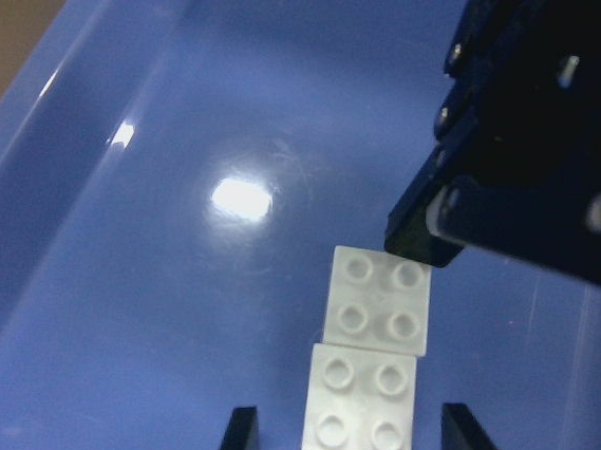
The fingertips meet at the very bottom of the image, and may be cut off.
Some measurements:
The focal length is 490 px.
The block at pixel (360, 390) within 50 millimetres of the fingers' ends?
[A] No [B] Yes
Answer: [B] Yes
